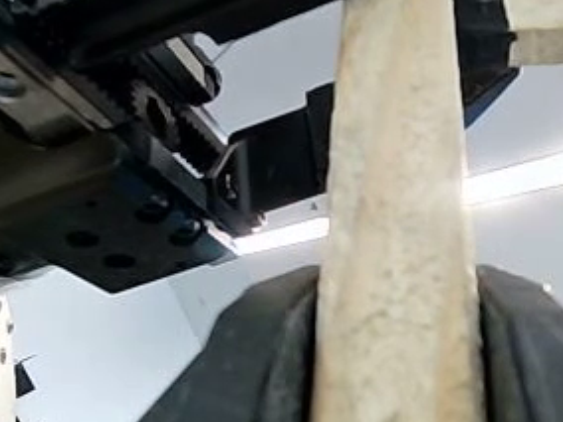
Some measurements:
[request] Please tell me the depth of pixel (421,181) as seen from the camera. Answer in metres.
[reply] 0.084 m from the camera.
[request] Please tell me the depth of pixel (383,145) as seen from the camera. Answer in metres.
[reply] 0.089 m from the camera.
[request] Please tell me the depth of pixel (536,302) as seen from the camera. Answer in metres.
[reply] 0.067 m from the camera.
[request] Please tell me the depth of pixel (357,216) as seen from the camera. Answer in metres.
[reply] 0.082 m from the camera.
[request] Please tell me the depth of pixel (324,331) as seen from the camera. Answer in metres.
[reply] 0.075 m from the camera.
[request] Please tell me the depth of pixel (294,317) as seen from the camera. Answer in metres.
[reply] 0.073 m from the camera.
